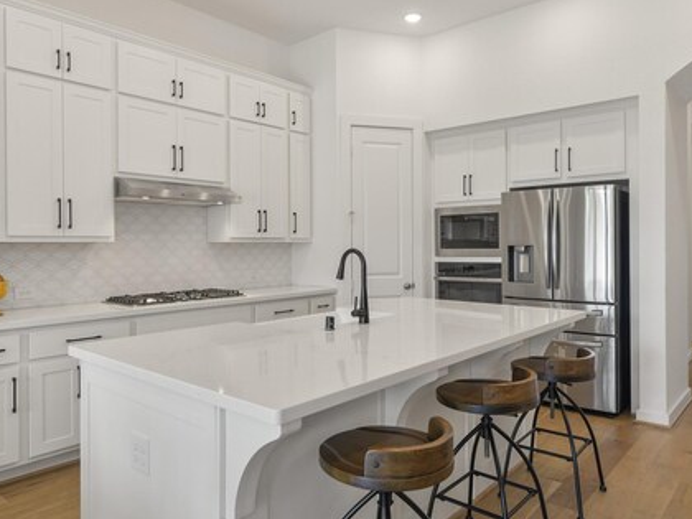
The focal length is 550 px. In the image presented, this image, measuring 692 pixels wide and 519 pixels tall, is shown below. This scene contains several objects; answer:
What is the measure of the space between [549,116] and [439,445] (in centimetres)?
354

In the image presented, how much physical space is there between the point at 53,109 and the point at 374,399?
8.65ft

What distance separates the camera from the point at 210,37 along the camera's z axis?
180 inches

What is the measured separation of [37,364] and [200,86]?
7.18 feet

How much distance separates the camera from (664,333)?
377cm

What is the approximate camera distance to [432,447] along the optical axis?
4.92ft

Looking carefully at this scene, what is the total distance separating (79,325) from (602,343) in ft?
11.4

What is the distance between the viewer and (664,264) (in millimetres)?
3736

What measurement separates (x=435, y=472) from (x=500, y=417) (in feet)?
4.75

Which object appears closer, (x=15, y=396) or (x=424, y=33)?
(x=15, y=396)

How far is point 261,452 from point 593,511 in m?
1.90

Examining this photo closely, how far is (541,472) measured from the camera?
3.06 m

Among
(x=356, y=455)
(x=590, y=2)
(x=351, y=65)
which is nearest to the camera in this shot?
(x=356, y=455)

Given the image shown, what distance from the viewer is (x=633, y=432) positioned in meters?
3.67

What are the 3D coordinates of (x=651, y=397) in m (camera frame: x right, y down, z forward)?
(2.16, 0.97, 3.84)

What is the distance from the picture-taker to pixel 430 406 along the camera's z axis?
2.41 meters

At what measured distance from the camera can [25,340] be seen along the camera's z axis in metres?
3.03

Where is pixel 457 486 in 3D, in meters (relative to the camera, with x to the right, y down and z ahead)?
(0.54, 1.09, 2.68)

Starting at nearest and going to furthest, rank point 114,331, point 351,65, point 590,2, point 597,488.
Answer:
point 597,488 → point 114,331 → point 590,2 → point 351,65

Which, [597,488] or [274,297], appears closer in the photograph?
[597,488]

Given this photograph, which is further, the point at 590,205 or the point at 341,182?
the point at 341,182

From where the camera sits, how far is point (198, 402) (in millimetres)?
1647

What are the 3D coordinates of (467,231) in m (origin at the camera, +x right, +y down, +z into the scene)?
(1.09, -0.25, 4.88)
